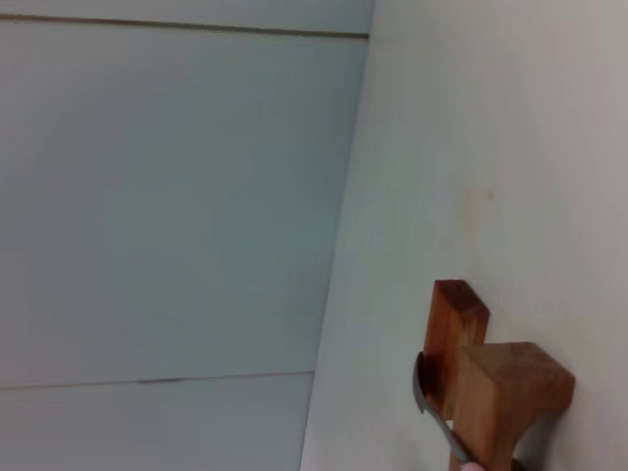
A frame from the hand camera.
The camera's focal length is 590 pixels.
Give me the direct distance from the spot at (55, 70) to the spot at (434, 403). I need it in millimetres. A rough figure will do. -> 389
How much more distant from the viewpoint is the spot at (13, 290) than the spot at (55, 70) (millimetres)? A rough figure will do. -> 109
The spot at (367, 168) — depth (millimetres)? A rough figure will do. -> 493
